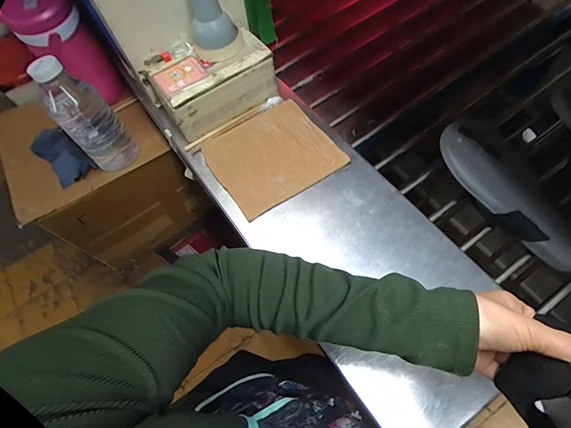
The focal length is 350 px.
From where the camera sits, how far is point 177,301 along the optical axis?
27.1cm

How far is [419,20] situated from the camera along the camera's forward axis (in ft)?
2.83

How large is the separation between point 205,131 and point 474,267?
0.48 m

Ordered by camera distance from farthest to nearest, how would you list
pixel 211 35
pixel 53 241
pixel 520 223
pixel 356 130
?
pixel 53 241
pixel 356 130
pixel 211 35
pixel 520 223

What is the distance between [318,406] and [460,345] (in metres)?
0.27

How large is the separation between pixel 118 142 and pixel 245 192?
328 millimetres

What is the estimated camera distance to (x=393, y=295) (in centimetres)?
27.1

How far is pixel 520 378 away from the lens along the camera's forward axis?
25.6 cm

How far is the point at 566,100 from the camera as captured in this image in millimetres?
536

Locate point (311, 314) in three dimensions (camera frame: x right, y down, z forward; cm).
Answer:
(2.1, 8.3, 29.0)

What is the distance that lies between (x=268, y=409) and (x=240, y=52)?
541mm

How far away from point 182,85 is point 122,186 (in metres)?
0.28

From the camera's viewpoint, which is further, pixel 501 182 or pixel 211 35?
pixel 211 35

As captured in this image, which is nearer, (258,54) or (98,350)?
(98,350)

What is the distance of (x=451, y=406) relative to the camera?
0.41m

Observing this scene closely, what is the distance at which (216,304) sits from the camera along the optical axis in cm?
30.7

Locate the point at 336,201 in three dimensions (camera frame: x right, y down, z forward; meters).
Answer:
(0.080, -0.020, 0.547)

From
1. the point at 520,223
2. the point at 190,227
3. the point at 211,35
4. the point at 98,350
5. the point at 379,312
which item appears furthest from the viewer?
the point at 190,227

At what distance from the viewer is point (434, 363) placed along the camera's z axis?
10.32 inches

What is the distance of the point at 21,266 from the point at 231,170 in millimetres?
1332

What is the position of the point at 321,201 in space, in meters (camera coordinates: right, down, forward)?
(0.056, -0.019, 0.548)

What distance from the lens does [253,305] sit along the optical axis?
12.53 inches
